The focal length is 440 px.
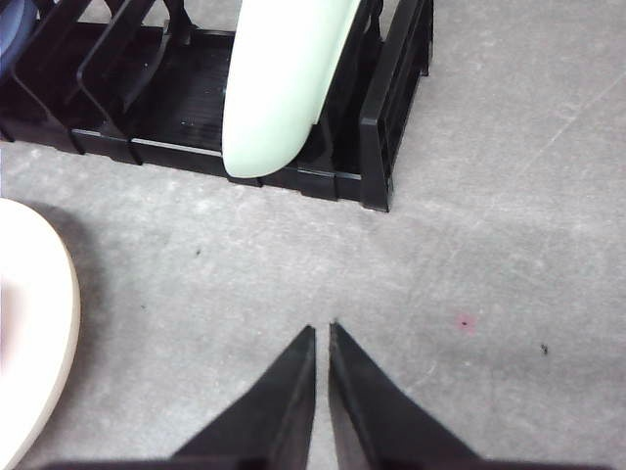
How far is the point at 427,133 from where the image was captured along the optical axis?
0.906ft

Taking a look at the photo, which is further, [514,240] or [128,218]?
[128,218]

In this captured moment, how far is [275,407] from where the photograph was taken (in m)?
0.08

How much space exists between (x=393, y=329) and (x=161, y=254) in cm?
14.8

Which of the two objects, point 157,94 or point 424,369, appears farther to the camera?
point 157,94

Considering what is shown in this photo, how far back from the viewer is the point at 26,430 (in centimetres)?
21.6

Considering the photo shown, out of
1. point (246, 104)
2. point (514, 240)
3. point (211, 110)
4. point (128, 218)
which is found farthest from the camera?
point (211, 110)

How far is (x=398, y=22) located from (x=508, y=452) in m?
0.20

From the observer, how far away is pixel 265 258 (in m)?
0.26

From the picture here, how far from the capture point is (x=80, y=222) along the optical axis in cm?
29.7

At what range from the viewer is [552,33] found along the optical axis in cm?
29.3

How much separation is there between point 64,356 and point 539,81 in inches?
12.47

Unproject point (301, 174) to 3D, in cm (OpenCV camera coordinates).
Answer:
(-1.2, -3.4, 25.7)

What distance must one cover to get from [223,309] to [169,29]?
20.6 cm

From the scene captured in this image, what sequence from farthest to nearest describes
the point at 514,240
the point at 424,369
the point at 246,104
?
the point at 514,240
the point at 424,369
the point at 246,104

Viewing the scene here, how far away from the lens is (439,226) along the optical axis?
24.7 centimetres

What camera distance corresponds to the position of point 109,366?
248 mm

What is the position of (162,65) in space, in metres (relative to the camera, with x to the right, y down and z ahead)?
(-0.113, -0.120, 0.317)

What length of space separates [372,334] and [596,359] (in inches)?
4.05

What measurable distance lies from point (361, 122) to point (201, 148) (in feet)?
0.41

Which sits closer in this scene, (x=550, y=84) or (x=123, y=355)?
(x=123, y=355)

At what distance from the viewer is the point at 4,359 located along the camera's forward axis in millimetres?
260

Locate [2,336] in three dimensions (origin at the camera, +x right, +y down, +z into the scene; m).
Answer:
(-0.194, 0.062, 0.270)
